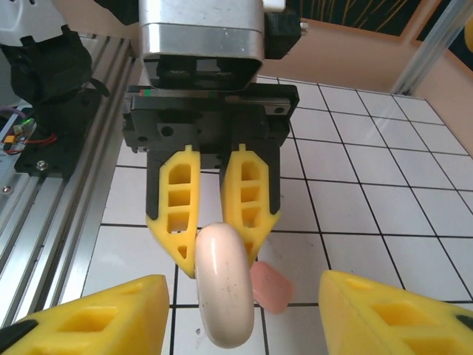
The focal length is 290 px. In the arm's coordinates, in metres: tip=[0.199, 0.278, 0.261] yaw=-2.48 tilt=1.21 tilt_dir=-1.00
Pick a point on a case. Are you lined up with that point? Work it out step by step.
Case: at (225, 296)
Going straight down, the gripper lands at: (226, 315)
Gap right in the image: about -0.001 m
Gap up in the image: about 0.006 m
Image right, in the arm's axes = (cos(yaw), sin(yaw)) = (cos(-2.48), sin(-2.48)) = (-0.789, -0.614)
Image up, in the arm's axes = (-sin(yaw), cos(yaw)) = (0.614, -0.789)
Move = gap right * image right + gap up * image up = -0.001 * (-0.789, -0.614) + 0.006 * (0.614, -0.789) = (0.004, -0.004) m
Goal = tip + move = (0.199, 0.278) + (0.004, -0.004) = (0.203, 0.274) m
Length of the move = sqrt(0.004^2 + (-0.004)^2) = 0.006 m
Lined up (within 0.02 m)? 0.006 < 0.02, so yes
